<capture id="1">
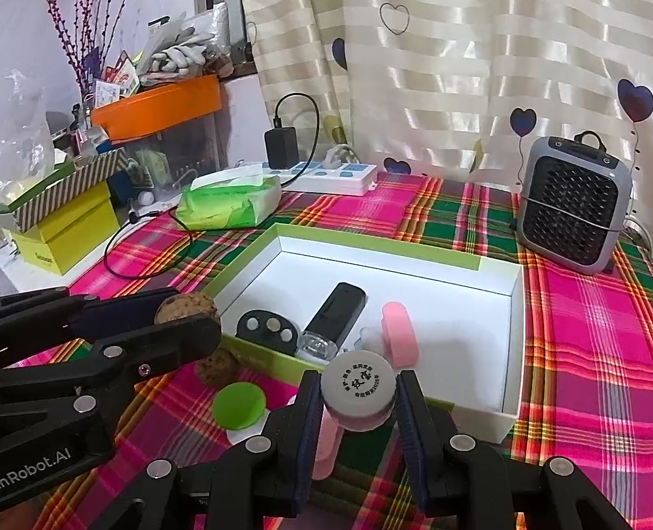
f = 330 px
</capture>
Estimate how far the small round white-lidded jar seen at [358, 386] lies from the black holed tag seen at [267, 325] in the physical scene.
13.3 centimetres

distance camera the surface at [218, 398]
17.9 centimetres

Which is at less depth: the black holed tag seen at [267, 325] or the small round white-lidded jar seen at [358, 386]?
The small round white-lidded jar

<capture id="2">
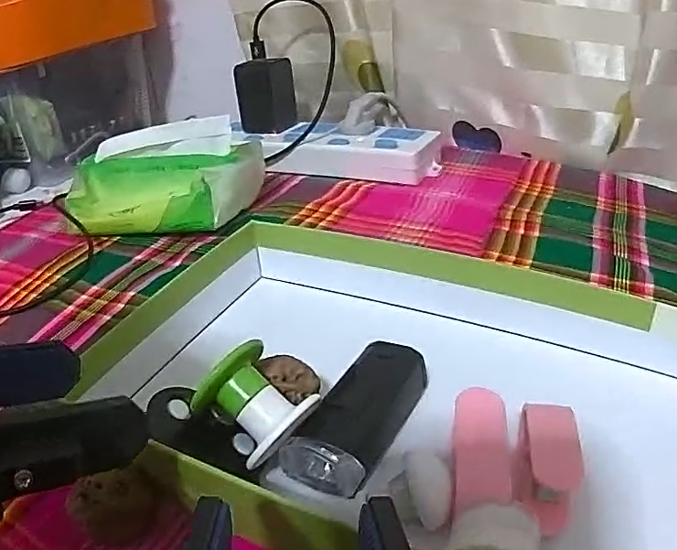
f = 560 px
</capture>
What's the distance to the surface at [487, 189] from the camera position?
42.5 centimetres

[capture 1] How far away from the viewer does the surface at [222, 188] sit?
42.7 centimetres

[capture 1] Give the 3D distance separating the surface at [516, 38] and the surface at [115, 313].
50.0 centimetres

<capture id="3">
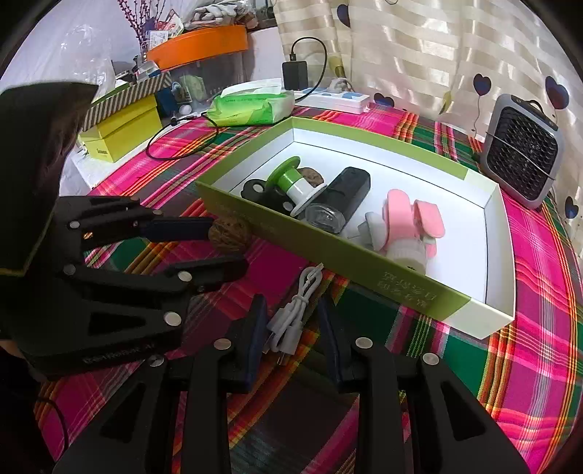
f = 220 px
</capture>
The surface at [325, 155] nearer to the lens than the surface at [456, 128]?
Yep

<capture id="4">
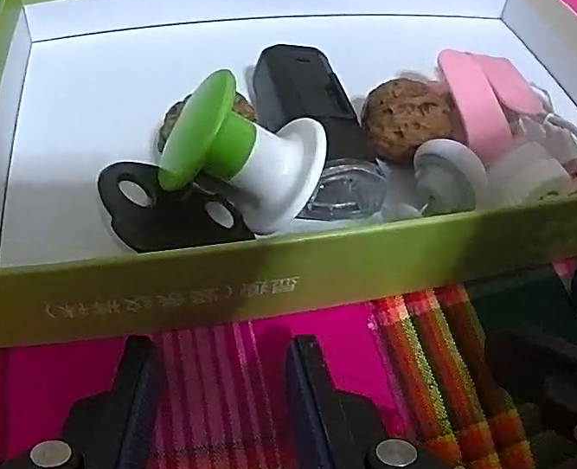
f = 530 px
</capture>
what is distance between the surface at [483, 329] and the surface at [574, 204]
4.3 centimetres

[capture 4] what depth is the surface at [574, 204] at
13.3 centimetres

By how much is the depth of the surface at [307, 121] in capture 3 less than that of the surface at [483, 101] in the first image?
17.7 centimetres

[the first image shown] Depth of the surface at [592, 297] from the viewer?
25.2 centimetres

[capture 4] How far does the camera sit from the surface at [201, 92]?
12.4 centimetres

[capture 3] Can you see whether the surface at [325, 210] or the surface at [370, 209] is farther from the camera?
The surface at [370, 209]

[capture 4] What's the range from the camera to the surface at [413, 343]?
13.9 centimetres

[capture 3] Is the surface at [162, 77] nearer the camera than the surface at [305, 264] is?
Nope

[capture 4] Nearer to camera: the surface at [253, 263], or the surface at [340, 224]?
The surface at [253, 263]

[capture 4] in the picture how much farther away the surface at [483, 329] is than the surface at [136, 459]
5.8 centimetres

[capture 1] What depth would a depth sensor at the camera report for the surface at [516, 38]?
30.6 centimetres

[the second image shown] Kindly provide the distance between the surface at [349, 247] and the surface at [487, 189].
19.3 centimetres

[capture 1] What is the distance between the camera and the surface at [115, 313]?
12.7 centimetres

